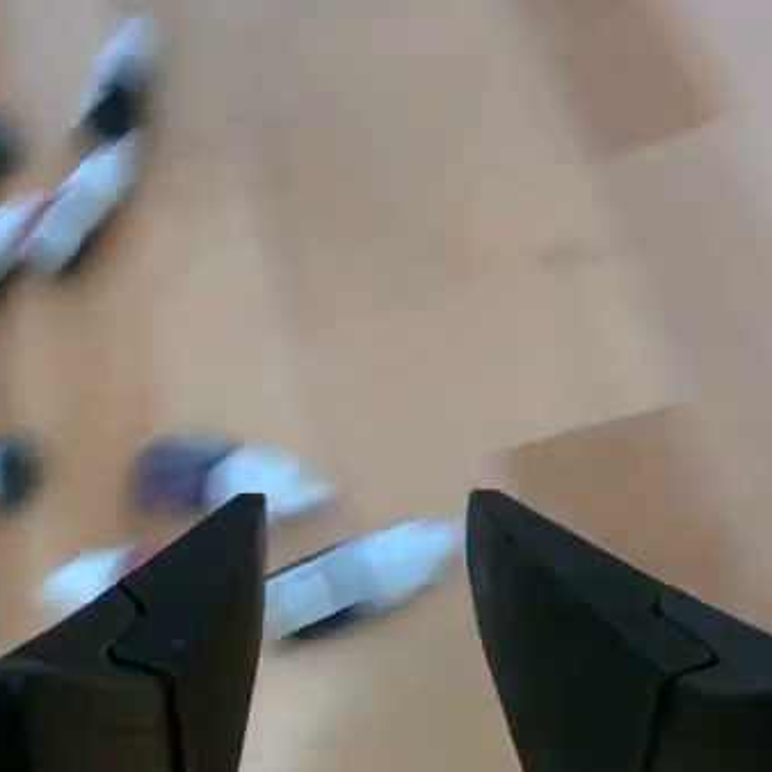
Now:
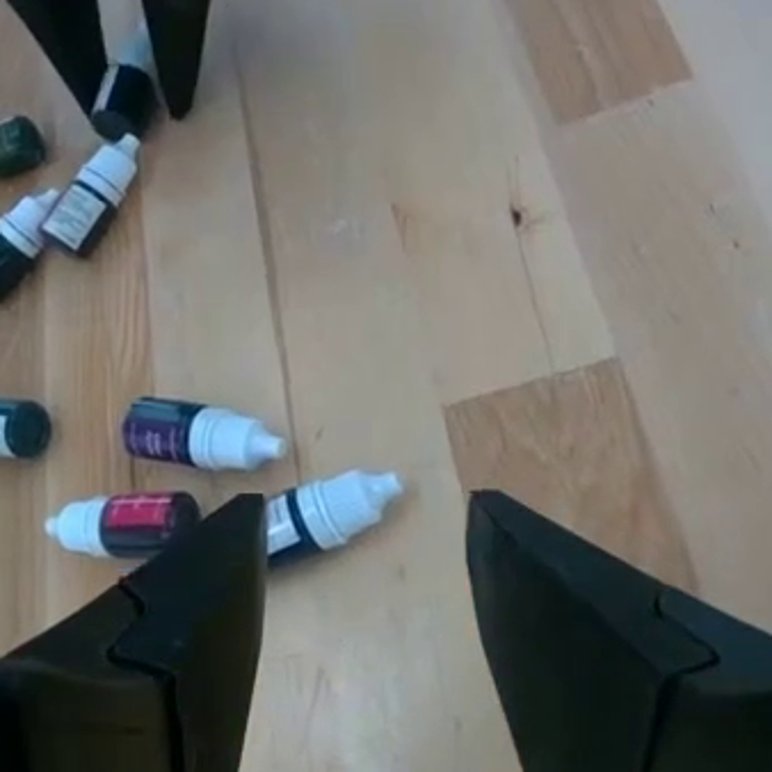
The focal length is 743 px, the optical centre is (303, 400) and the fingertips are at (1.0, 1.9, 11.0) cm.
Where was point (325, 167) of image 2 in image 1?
[347, 194]
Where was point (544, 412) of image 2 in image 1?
[603, 459]
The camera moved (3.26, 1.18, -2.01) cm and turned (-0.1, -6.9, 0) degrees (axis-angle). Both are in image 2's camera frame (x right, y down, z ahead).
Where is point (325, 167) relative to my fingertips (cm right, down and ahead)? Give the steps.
Same point in image 1: (347, 194)
Lens distortion: small
Corrected for the turn = (347, 194) rotated by (0.1, 6.9, 0) degrees = (438, 190)
Shift in x = 438 - 325 = 113 px
Pixels from centre = 438 - 303 = 135 px
Depth = (focal length · move right - pixels from centre · move ahead) / shift = (743 · 3.26 - 135 · (-2.01)) / 113 = (2422.18 - (-271.35)) / 113 = 2693.53 / 113 = 23.8 cm
Right of the camera = (x - centre x) · depth / focal length = (325 - 303) · 23.8 / 743 = 0.7 cm
Down from the camera = (y - centre y) · depth / focal length = (167 - 400) · 23.8 / 743 = -7.5 cm
From the fingertips = (right, down, depth) - fingertips = (0.7, -7.5, 23.8) - (1.0, 1.9, 11.0) = (-0.3, -9.4, 12.8) cm
Between the fingers? no
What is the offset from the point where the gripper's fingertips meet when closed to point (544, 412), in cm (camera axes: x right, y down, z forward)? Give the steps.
Same point in image 1: (603, 459)
Lens distortion: small
Corrected for the turn = (603, 459) rotated by (0.1, 6.9, 0) degrees = (713, 461)
Shift in x = 713 - 544 = 169 px
Pixels from centre = 713 - 303 = 410 px
Depth = (focal length · move right - pixels from centre · move ahead) / shift = (743 · 3.26 - 410 · (-2.01)) / 169 = (2422.18 - (-824.1)) / 169 = 3246.28 / 169 = 19.2 cm
Right of the camera = (x - centre x) · depth / focal length = (544 - 303) · 19.2 / 743 = 6.2 cm
Down from the camera = (y - centre y) · depth / focal length = (412 - 400) · 19.2 / 743 = 0.3 cm
From the fingertips = (right, down, depth) - fingertips = (6.2, 0.3, 19.2) - (1.0, 1.9, 11.0) = (5.2, -1.6, 8.2) cm
Between the fingers? no
